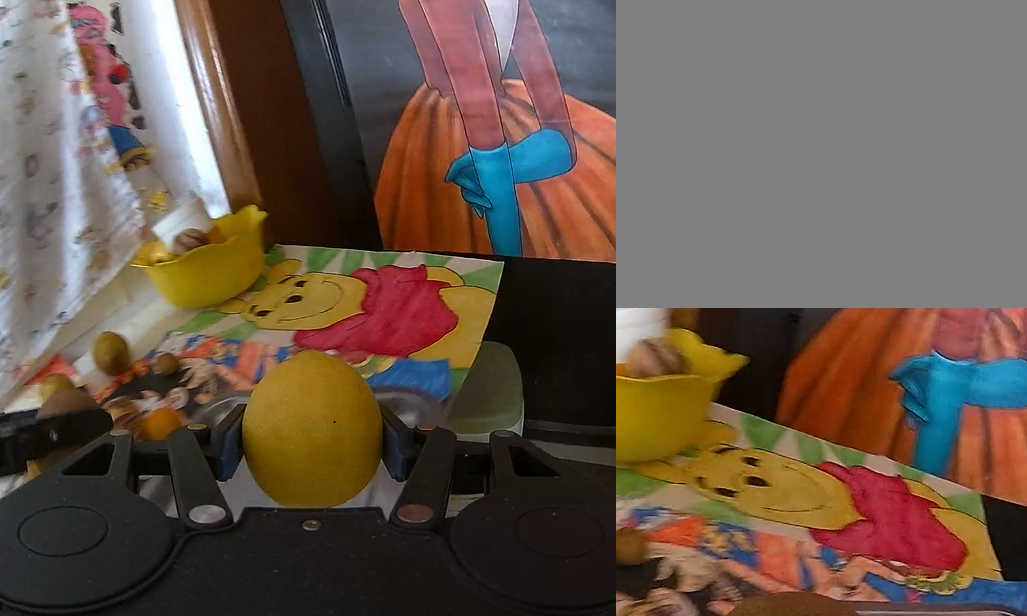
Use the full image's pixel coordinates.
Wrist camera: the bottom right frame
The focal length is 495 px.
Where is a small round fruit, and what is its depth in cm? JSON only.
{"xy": [625, 546], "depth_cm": 30.5}
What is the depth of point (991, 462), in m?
0.81
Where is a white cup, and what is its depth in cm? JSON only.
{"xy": [622, 326], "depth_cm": 36.6}
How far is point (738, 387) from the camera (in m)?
0.79
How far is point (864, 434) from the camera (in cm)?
81.1
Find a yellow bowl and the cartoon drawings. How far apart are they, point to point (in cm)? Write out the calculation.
Yellow bowl: pixel (622, 406), depth ≈ 36.8 cm
Cartoon drawings: pixel (798, 506), depth ≈ 44.6 cm
Difference in the image plane ≈ 16.0 cm
Depth difference = 44.6 - 36.8 = 7.8 cm
Straight-line distance = √(difference in the image plane² + depth difference²) = √(16.0² + 7.8²) = 17.8 cm
